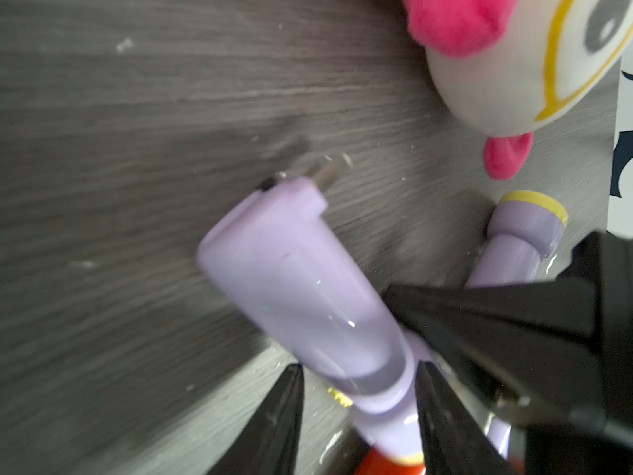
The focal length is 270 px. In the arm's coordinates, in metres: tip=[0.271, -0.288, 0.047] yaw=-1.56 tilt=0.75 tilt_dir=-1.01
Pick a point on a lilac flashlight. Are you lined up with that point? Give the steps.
Lilac flashlight: at (298, 296)
Going straight down, the gripper lands at: (356, 378)
Offset right in the picture ≈ -0.024 m
Offset up in the picture ≈ 0.035 m
Picture right, in the arm's axes = (cos(yaw), sin(yaw)) = (cos(-1.56), sin(-1.56)) = (0.011, -1.000)
Picture up, in the arm's axes = (-sin(yaw), cos(yaw)) = (1.000, 0.011)
Move = offset right · picture right + offset up · picture up = -0.024 · (0.011, -1.000) + 0.035 · (1.000, 0.011) = (0.035, 0.024) m
Goal = tip + move = (0.271, -0.288) + (0.035, 0.024) = (0.306, -0.264) m
Distance to move = √(0.035² + 0.024²) = 0.042 m
Lined up (within 0.02 m)? 0.042 ≥ 0.02, so no
